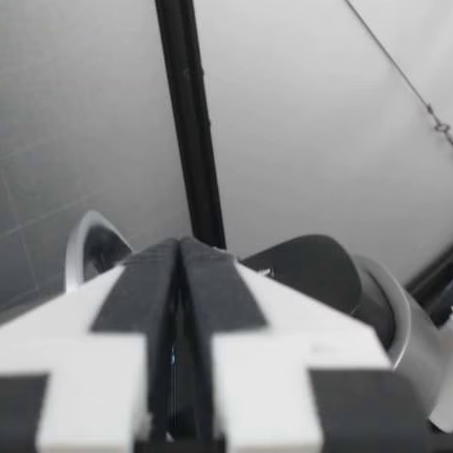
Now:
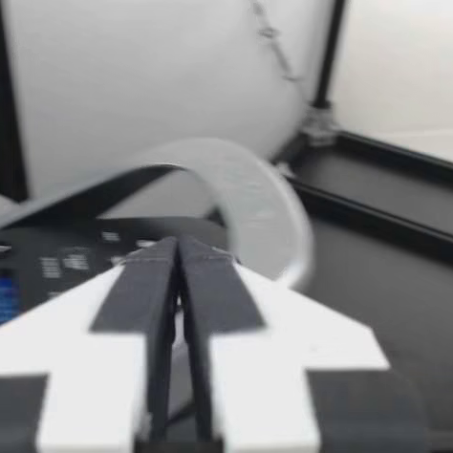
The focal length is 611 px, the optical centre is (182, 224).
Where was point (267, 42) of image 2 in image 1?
[441, 136]
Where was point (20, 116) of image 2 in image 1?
[223, 217]
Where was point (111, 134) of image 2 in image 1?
[296, 227]
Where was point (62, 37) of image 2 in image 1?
[256, 153]
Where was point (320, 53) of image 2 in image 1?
out of view
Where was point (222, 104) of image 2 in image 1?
[398, 194]
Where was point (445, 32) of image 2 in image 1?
out of view
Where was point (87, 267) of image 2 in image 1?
hidden
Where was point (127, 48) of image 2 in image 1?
[310, 155]
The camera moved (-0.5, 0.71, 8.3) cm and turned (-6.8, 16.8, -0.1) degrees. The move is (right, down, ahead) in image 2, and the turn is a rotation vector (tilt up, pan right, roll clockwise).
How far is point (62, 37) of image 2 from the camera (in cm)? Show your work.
Same point in image 1: (256, 153)
Lens distortion: small
With the camera's turn undone = (256, 153) rotated by (6.8, -16.8, 0.1) degrees = (75, 77)
Disparity in y = 77 - 37 = 40 px
Pixels from centre = 77 - 224 = -147 px
Depth = (focal length * move down - pixels from centre * move ahead) / disparity = (611 * 0.71 - (-147) * 8.3) / 40 = (433.81 - (-1220.1)) / 40 = 1653.91 / 40 = 41.3 cm
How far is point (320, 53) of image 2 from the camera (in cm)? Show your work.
Same point in image 1: out of view, so can't triangulate
Depth by eye ≈ 70.5 cm
